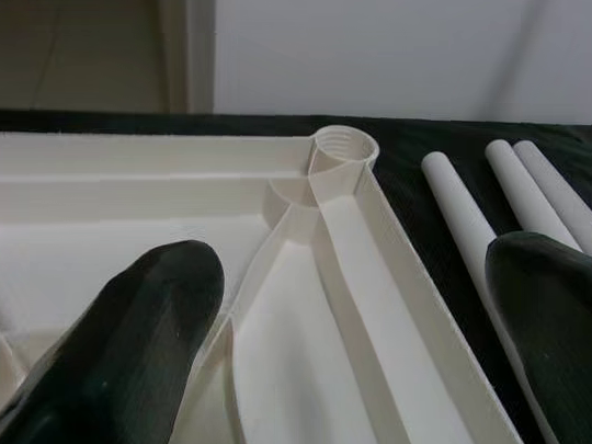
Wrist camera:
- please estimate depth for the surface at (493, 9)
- 45.3 centimeters.
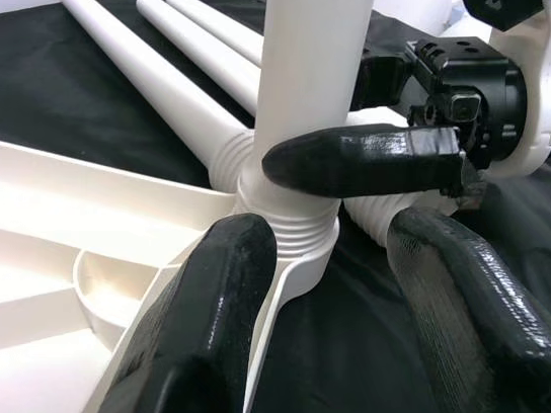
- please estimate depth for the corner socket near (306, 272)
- 20.4 centimeters.
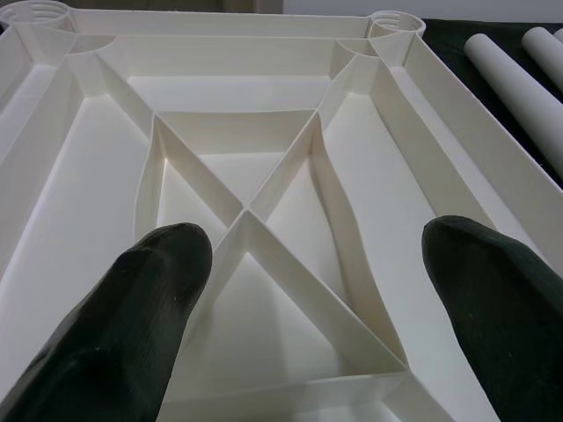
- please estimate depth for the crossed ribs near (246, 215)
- 15.4 centimeters.
